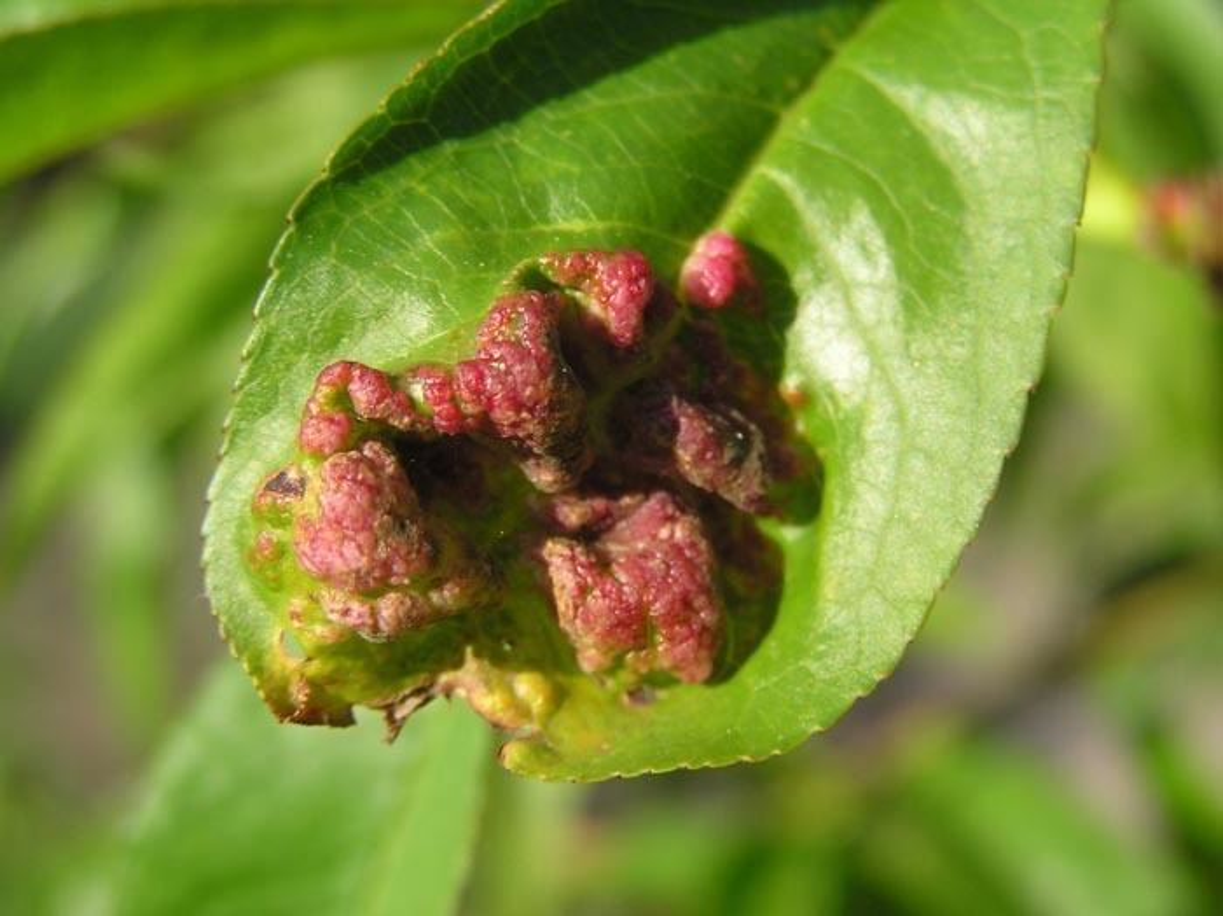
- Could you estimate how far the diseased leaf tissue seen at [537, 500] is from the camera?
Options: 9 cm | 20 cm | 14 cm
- 9 cm
